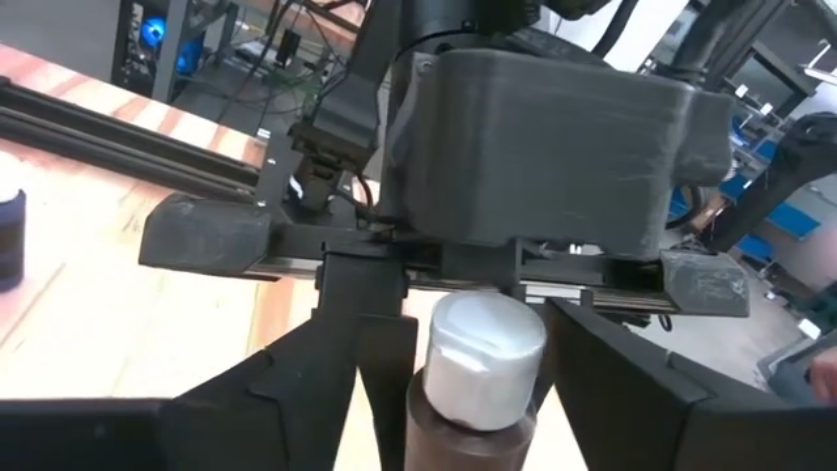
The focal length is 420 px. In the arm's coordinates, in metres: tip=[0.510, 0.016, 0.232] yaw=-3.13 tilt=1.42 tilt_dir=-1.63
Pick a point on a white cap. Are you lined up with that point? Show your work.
White cap: pixel (487, 327)
Where the gripper would land if it went straight down: (410, 387)
Gap right in the image ≈ 0.001 m
Gap up in the image ≈ -0.015 m (as if seen from straight overhead; perspective puts the point's pixel above the landing spot)
Image right, in the arm's axes = (cos(yaw), sin(yaw)) = (cos(-3.13), sin(-3.13)) = (-1.000, -0.012)
Image up, in the arm's axes = (-sin(yaw), cos(yaw)) = (0.012, -1.000)
Move = gap right · image right + gap up · image up = 0.001 · (-1.000, -0.012) + (-0.015) · (0.012, -1.000) = (-0.001, 0.015) m
New position = tip + move = (0.510, 0.016) + (-0.001, 0.015) = (0.509, 0.031) m
Distance to move = √((-0.001)² + 0.015²) = 0.015 m
Lined up (within 0.02 m)? 0.015 < 0.02, so yes
